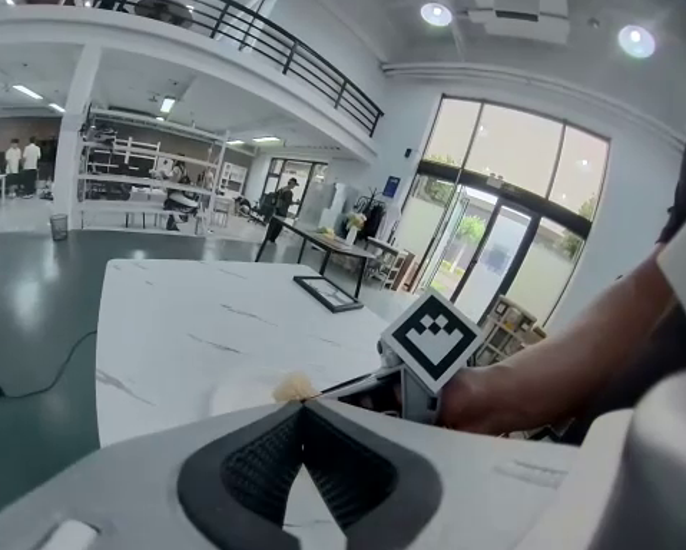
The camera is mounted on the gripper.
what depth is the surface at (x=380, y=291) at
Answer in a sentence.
The distance from the camera to the surface at (x=380, y=291) is 4.12 m.

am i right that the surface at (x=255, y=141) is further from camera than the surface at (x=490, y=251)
Yep.

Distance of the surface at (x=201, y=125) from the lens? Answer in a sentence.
The distance from the camera to the surface at (x=201, y=125) is 4.66 m.

